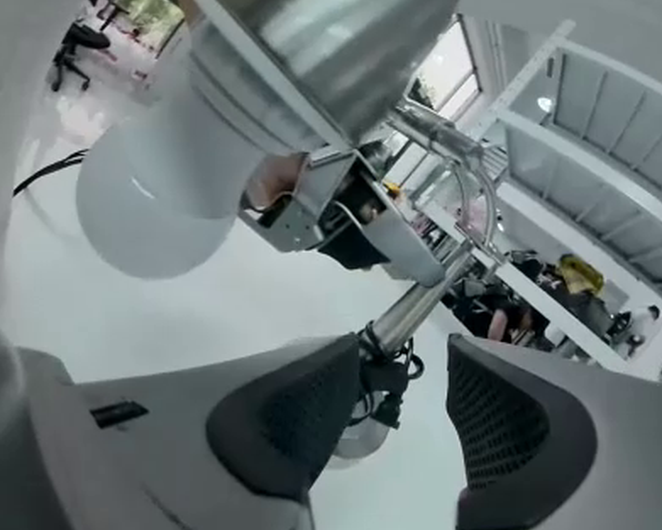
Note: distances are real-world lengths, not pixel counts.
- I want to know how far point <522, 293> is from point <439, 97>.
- They're about 588.1 centimeters apart.
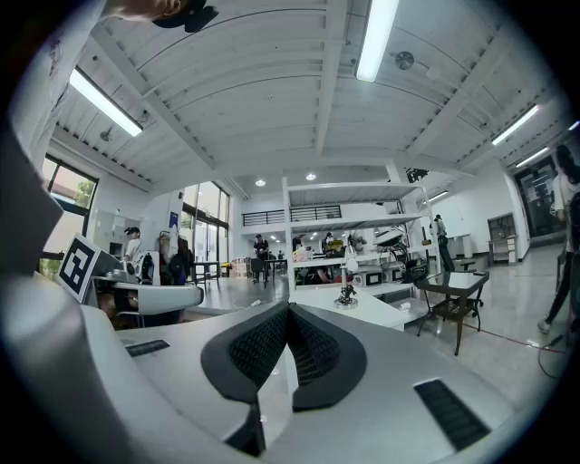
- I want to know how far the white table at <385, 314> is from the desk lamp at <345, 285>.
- They're about 27.0 centimeters apart.
